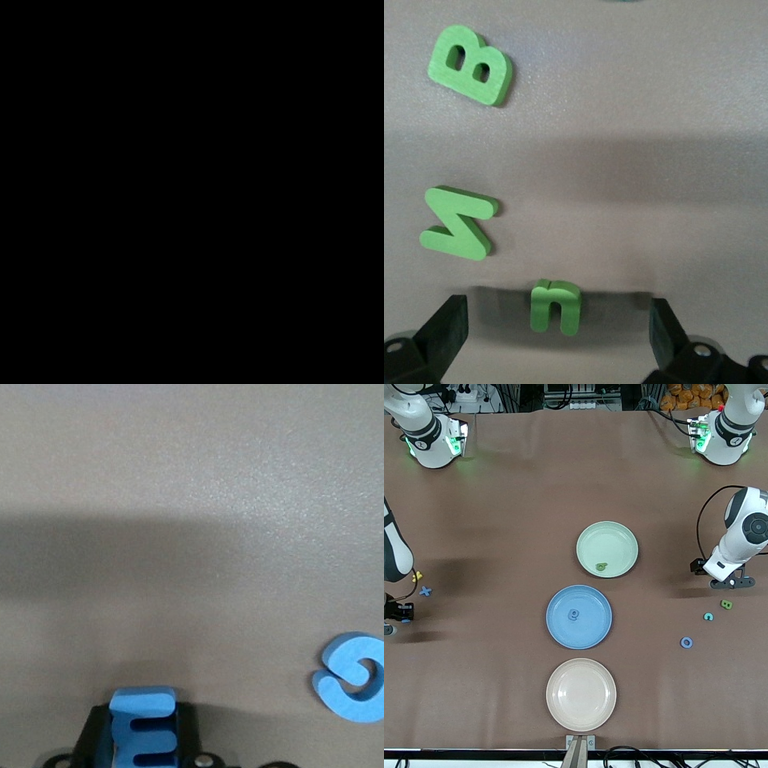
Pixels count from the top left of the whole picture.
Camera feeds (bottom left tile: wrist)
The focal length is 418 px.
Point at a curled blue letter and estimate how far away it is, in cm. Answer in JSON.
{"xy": [360, 678], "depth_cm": 14.8}
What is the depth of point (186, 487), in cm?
14.8
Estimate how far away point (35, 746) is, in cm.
16.0
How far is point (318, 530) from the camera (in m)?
0.149
